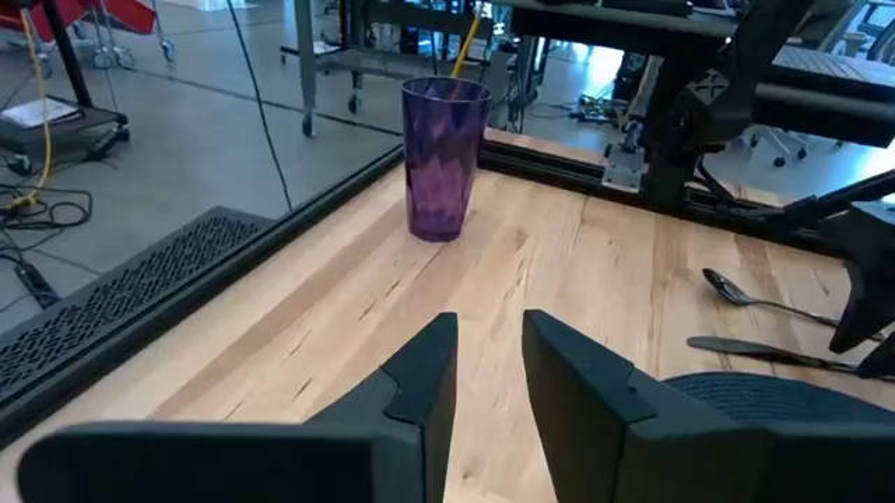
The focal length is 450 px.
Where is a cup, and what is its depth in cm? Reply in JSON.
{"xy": [445, 104], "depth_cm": 40.7}
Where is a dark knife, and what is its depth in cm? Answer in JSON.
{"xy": [732, 347], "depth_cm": 40.4}
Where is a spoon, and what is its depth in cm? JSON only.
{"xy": [732, 292], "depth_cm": 46.1}
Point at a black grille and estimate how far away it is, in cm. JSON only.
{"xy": [63, 334], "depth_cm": 62.3}
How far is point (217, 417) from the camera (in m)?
0.301
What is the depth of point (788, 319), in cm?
44.6
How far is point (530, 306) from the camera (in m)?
0.426
